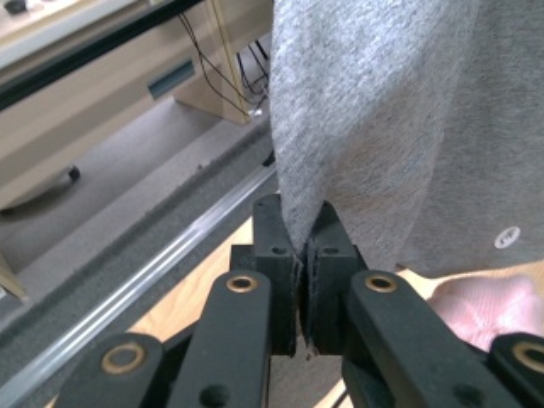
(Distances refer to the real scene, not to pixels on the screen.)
From pixel (388,143), how far is pixel (38,96)?
approx. 1.243 metres

From pixel (82,48), how far is pixel (33,119)?
approx. 0.424 metres

From pixel (335,204), how far is pixel (527,121)?
approx. 0.104 metres

Depth comparison between pixel (33,119) and pixel (527,121): which is farther?
pixel (33,119)

camera to pixel (38,96) distance pls
approx. 1.061 metres

